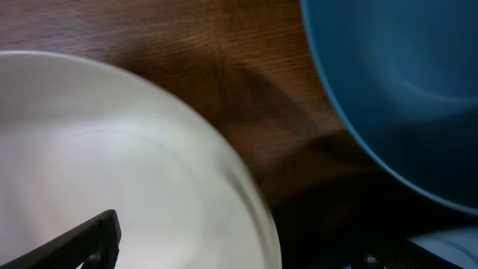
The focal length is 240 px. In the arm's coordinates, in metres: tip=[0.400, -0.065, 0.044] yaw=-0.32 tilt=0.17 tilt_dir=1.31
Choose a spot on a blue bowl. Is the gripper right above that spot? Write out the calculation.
Blue bowl: at (393, 48)
Where the gripper would land: (238, 168)
Offset right in the picture ≈ 0.080 m
Offset up in the picture ≈ 0.069 m
Picture right, in the arm's axes = (cos(yaw), sin(yaw)) = (cos(-0.32), sin(-0.32)) = (0.949, -0.315)
Picture up, in the arm's axes = (-sin(yaw), cos(yaw)) = (0.315, 0.949)
Move = offset right × picture right + offset up × picture up = 0.080 × (0.949, -0.315) + 0.069 × (0.315, 0.949) = (0.098, 0.040) m
Goal = tip + move = (0.400, -0.065) + (0.098, 0.040) = (0.498, -0.025) m
Length of the move = √(0.098² + 0.040²) = 0.106 m
Lined up (within 0.02 m)? 0.106 ≥ 0.02, so no
